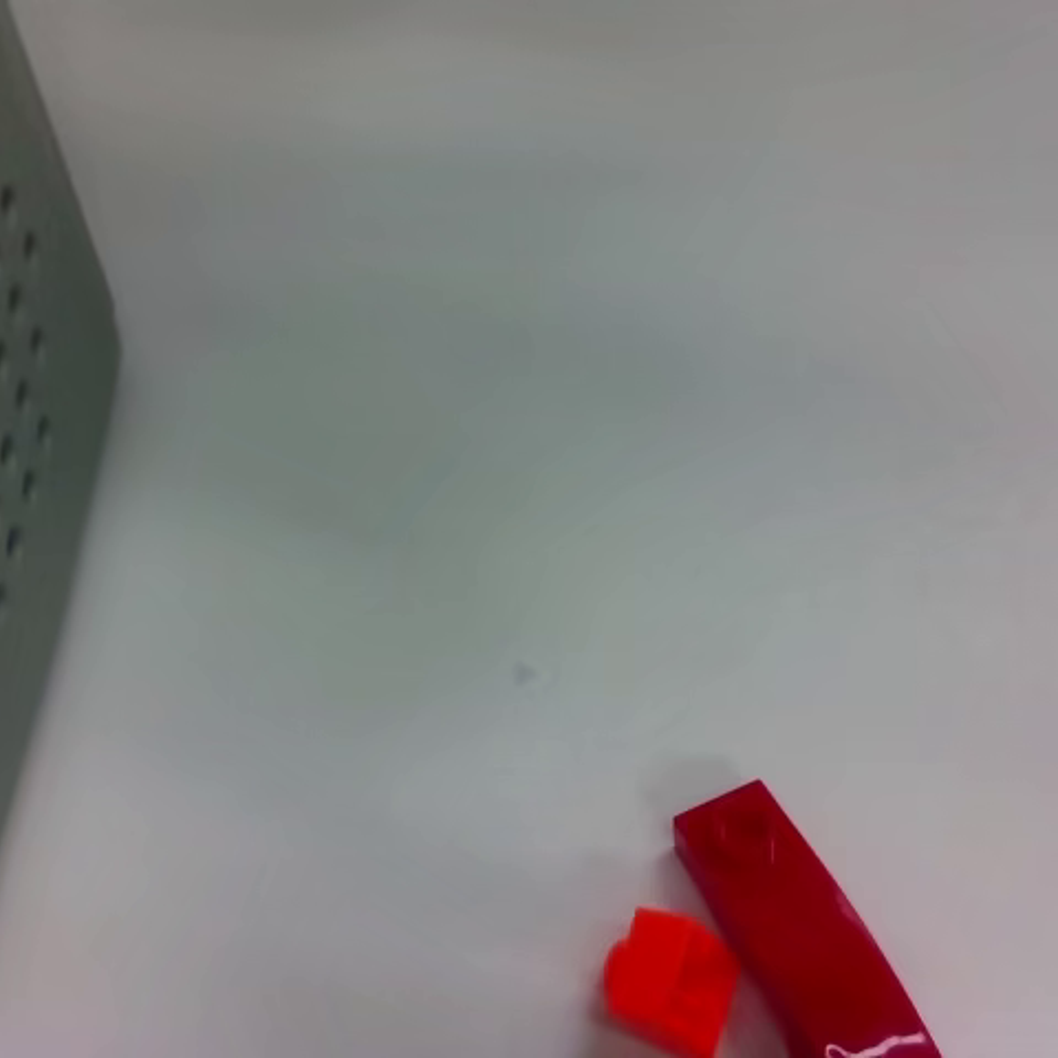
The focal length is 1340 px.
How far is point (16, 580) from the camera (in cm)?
20.7
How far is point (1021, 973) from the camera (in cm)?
19.7
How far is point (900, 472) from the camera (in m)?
0.237
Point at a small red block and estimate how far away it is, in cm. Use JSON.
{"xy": [673, 975], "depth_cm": 19.0}
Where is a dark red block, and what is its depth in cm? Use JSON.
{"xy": [796, 935], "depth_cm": 19.1}
